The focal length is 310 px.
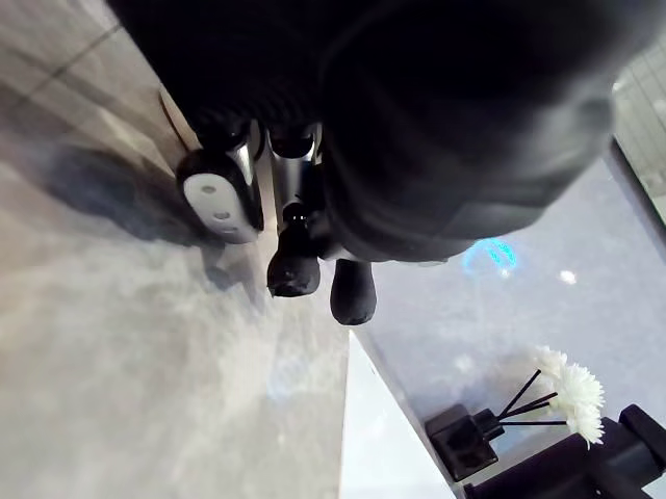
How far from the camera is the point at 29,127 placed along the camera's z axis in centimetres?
7.8

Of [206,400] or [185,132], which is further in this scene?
[185,132]

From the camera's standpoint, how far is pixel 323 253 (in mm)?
125

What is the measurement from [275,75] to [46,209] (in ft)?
0.21

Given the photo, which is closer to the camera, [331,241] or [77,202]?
[77,202]

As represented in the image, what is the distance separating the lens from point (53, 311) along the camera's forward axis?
67mm

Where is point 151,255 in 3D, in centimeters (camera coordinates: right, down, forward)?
(-6.0, -0.2, 10.0)

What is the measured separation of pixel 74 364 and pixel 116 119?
0.09 meters

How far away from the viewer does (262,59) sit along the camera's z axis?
0.197 feet

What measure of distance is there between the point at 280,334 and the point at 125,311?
0.09 m

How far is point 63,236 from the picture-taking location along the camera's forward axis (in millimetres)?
75

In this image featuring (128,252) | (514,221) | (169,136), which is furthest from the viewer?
(169,136)

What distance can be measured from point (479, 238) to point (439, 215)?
0.01m

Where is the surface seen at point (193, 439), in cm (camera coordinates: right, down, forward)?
(-4.2, 5.0, 8.9)

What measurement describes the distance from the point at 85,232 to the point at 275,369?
0.309ft

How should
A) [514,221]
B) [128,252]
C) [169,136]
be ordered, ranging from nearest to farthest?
[514,221] < [128,252] < [169,136]

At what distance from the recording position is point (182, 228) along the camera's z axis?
12.1 centimetres

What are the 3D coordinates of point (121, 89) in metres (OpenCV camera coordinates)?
(-0.084, -0.065, 0.120)

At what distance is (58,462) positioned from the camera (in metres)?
0.06

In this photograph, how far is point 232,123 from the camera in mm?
80

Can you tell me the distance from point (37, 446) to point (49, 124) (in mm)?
80

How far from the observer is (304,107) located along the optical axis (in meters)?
0.07
